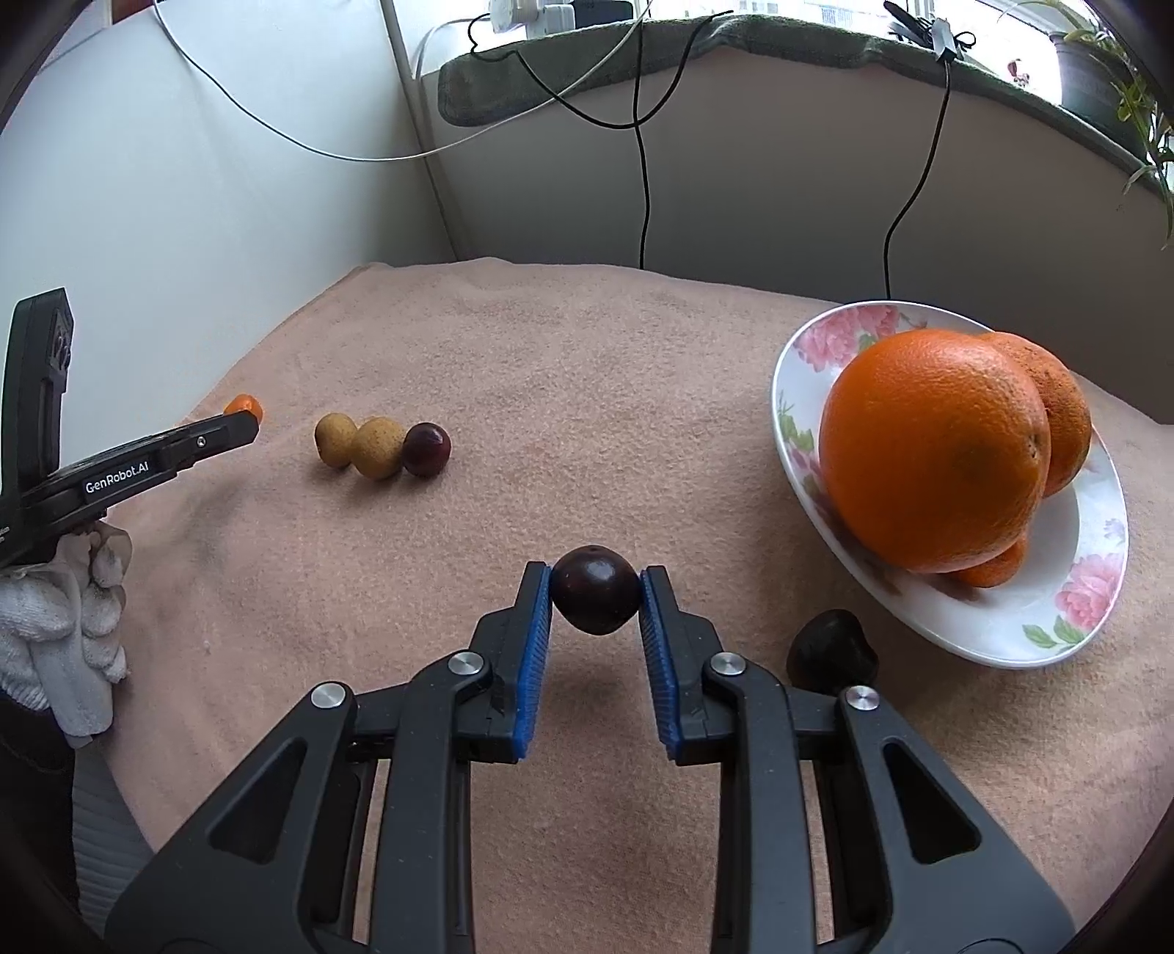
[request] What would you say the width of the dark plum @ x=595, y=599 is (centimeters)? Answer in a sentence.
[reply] The breadth of the dark plum @ x=595, y=599 is about 2.4 cm.
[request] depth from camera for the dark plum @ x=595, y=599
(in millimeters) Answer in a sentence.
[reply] The camera sees the dark plum @ x=595, y=599 at a depth of 109 mm.
